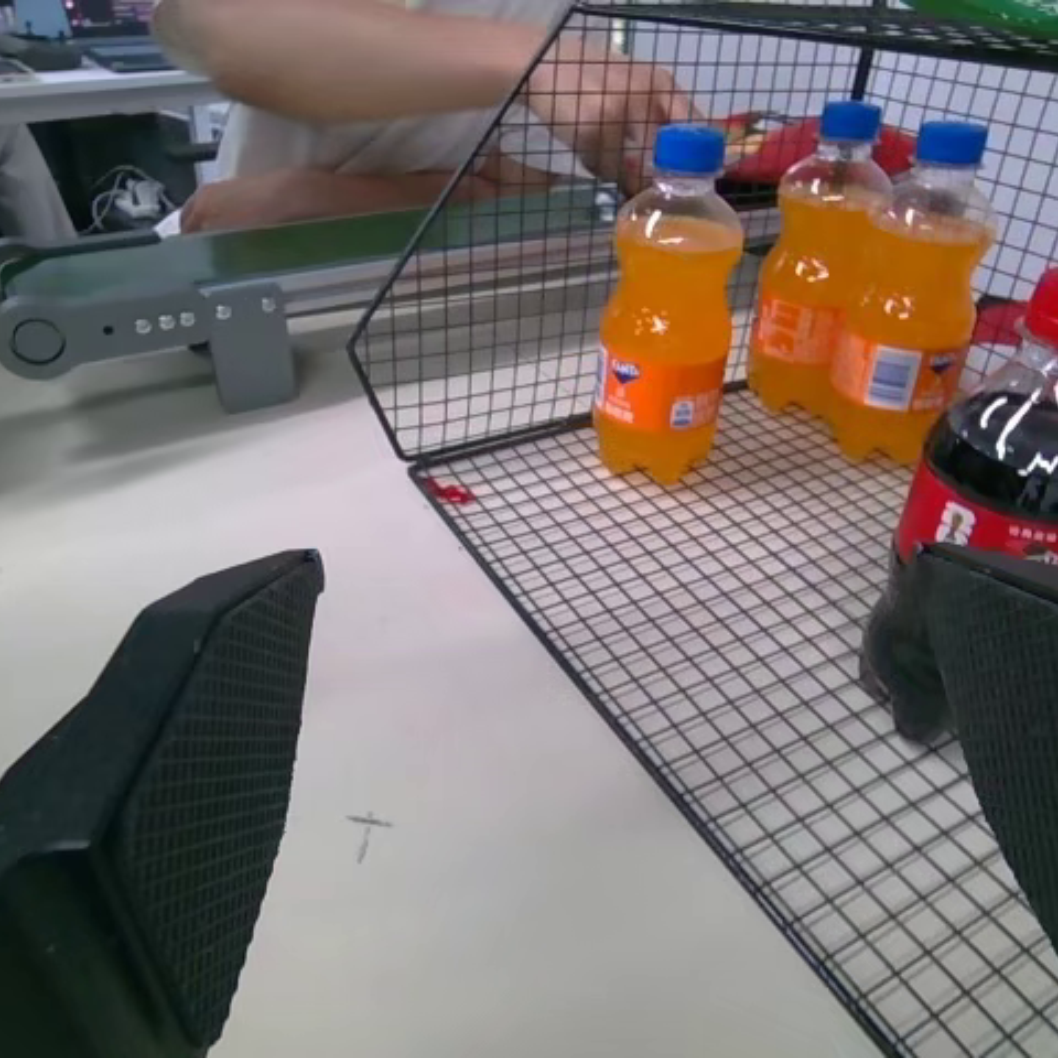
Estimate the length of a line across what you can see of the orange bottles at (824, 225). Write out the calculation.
Real size ≈ 16.5 cm
Endpoints: (768, 407), (862, 104)
Apparent size = √((862 - 768)² + (407 - 104)²) = 317 px
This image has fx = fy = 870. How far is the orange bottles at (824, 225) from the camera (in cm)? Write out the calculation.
Distance = focal length × real size / apparent size = 870 × 16.5 / 317 = 45.3 cm
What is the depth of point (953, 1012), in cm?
22.0
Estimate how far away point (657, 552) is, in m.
0.392
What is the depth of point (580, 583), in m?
0.369
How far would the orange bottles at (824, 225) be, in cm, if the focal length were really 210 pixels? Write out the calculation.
Distance = focal length × real size / apparent size = 210 × 16.5 / 317 = 10.9 cm
